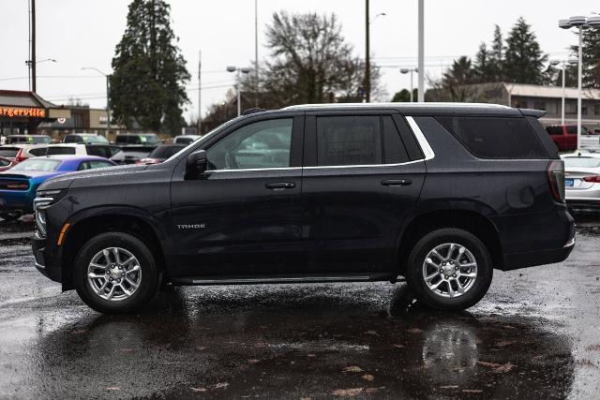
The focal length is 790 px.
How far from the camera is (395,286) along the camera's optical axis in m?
9.16

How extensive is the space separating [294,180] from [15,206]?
34.7ft

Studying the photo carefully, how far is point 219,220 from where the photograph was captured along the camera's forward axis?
7387mm

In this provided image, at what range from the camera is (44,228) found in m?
7.61

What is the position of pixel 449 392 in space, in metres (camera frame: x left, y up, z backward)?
(-0.96, -1.24, -5.09)

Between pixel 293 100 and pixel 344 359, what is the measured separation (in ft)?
148

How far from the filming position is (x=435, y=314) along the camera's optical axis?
299 inches

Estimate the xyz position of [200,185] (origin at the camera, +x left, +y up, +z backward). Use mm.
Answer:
(932, 131, -7418)

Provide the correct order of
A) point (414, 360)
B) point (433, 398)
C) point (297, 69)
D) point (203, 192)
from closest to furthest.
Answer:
point (433, 398), point (414, 360), point (203, 192), point (297, 69)

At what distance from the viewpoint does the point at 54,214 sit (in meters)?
7.50

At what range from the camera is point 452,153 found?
761 centimetres

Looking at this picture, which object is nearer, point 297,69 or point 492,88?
point 297,69

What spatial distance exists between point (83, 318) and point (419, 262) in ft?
10.6

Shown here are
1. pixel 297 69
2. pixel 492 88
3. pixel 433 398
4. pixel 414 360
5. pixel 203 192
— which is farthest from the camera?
pixel 492 88

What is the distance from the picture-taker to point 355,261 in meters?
7.48

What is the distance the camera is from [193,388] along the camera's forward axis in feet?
17.1

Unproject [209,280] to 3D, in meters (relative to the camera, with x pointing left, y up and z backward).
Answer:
(0.85, -0.76, -7.46)

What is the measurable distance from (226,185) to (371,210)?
1.38 metres

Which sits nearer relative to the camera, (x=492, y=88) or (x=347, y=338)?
(x=347, y=338)

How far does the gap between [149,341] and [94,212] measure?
5.01 feet

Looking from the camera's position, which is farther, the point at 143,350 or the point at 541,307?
the point at 541,307

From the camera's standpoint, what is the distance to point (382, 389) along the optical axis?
516cm

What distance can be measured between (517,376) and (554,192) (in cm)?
271
